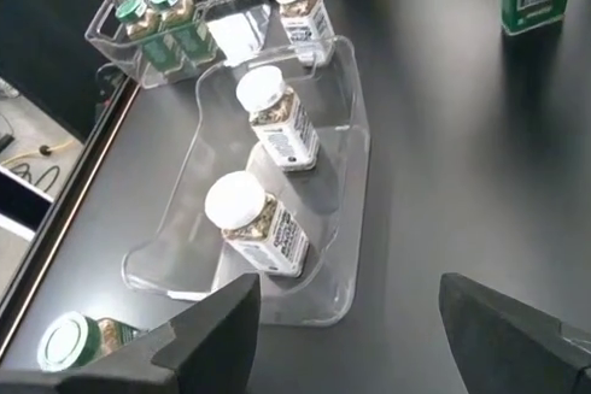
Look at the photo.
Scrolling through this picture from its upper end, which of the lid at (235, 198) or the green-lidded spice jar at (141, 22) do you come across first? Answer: The green-lidded spice jar.
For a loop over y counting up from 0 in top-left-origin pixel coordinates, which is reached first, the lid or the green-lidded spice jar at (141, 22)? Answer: The green-lidded spice jar.
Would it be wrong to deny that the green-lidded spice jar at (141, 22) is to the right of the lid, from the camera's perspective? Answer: No.
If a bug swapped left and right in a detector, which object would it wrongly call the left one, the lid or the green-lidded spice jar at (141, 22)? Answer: The lid.
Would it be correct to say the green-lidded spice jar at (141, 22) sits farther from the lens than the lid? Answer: Yes.
